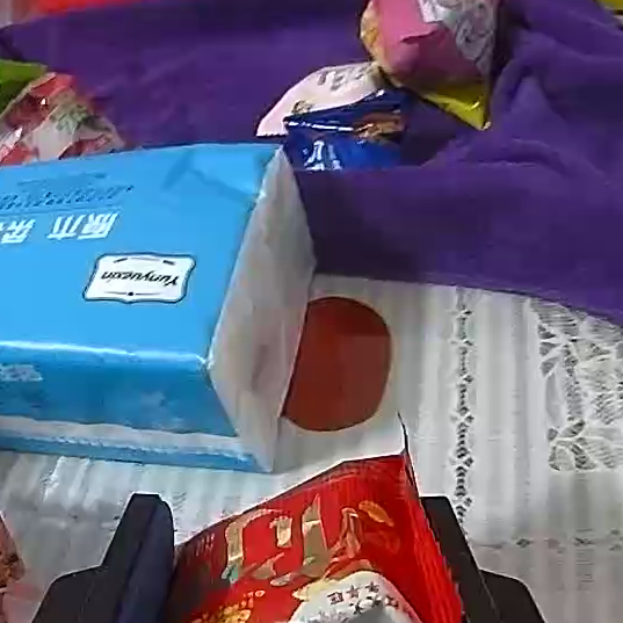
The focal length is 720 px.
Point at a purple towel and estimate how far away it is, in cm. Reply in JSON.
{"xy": [529, 201], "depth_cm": 20.4}
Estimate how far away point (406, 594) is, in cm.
8.8
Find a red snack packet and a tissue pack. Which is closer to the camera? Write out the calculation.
Red snack packet: pixel (323, 584), depth ~ 9.1 cm
Tissue pack: pixel (116, 305), depth ~ 17.0 cm
Compare the depths: 9.1 < 17.0
Answer: red snack packet
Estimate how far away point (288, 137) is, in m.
0.283
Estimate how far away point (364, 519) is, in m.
0.100
